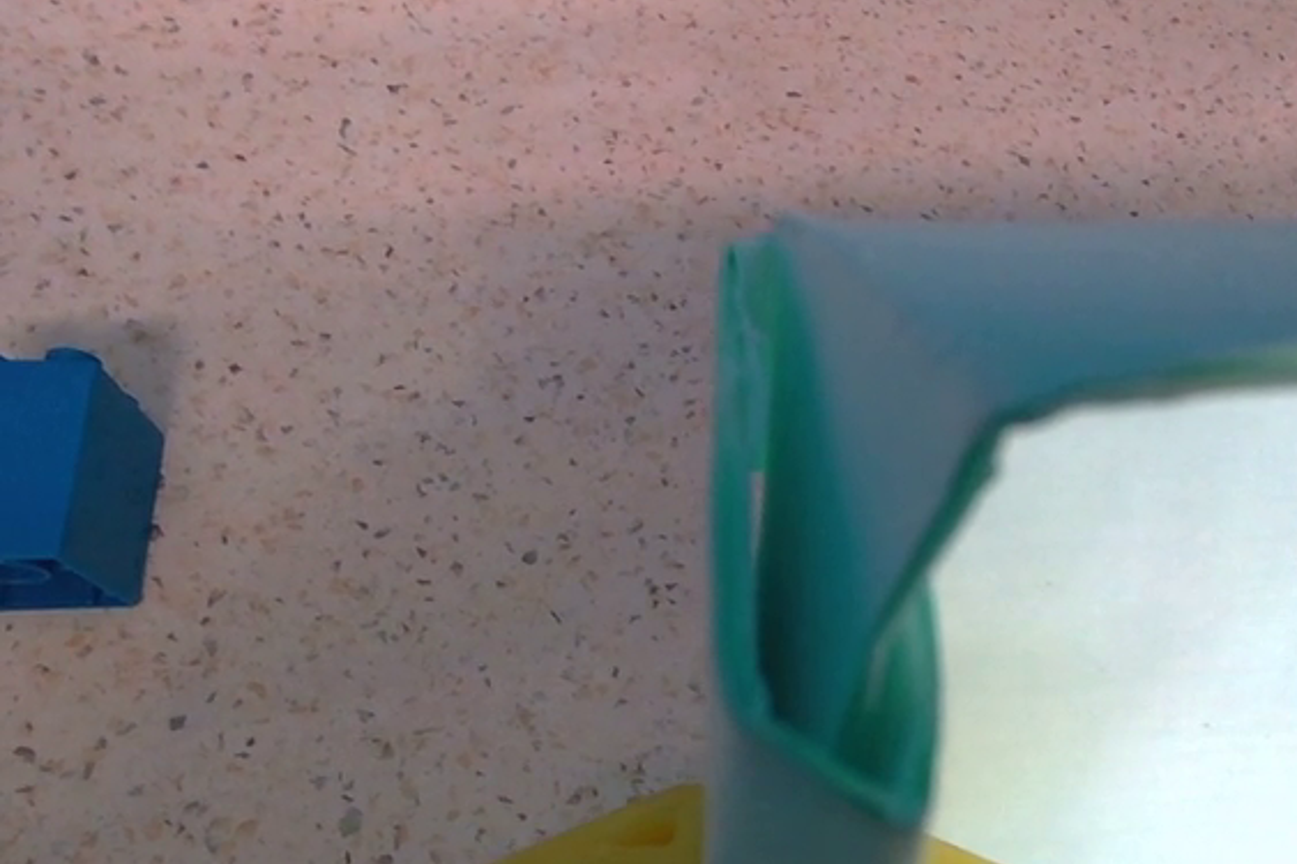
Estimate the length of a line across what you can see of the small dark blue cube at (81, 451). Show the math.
True size: about 5.0 cm
Endpoints: (81, 351), (81, 607)
Apparent size = 607 - 351 = 256 px
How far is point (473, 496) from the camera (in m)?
0.199
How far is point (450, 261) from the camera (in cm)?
22.0
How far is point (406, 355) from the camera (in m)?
0.209
